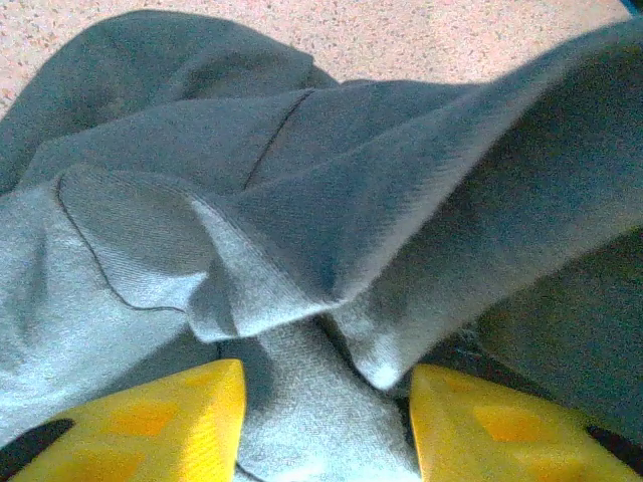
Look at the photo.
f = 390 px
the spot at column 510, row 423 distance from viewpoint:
69 millimetres
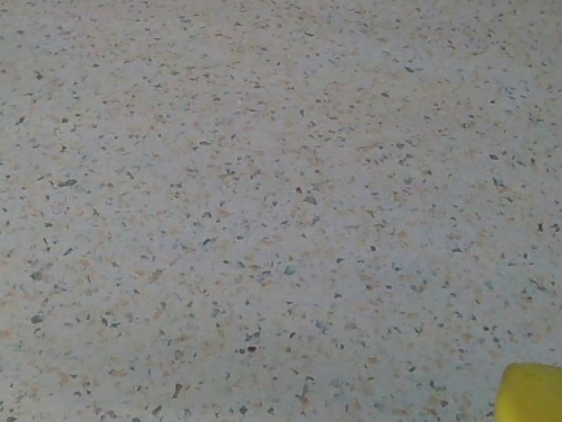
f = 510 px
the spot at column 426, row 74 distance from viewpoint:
274 millimetres
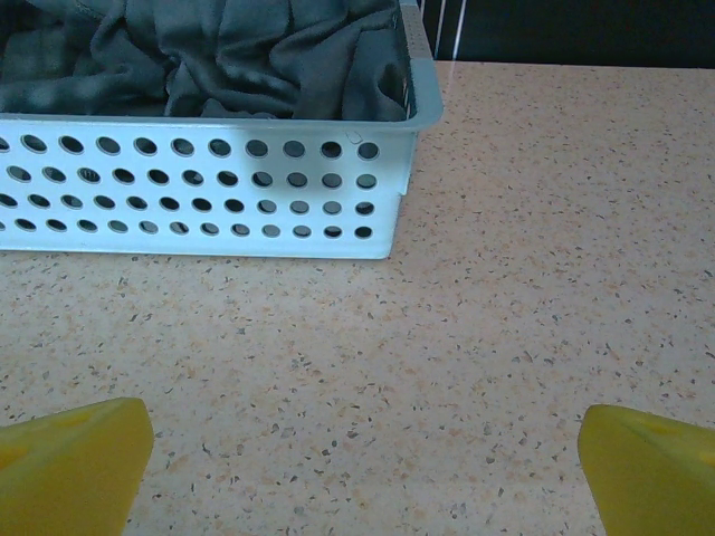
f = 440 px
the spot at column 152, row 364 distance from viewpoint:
187 millimetres
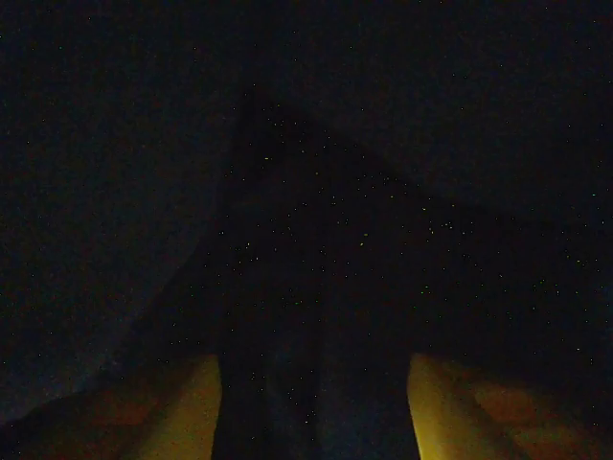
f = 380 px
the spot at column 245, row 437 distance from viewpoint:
132 millimetres
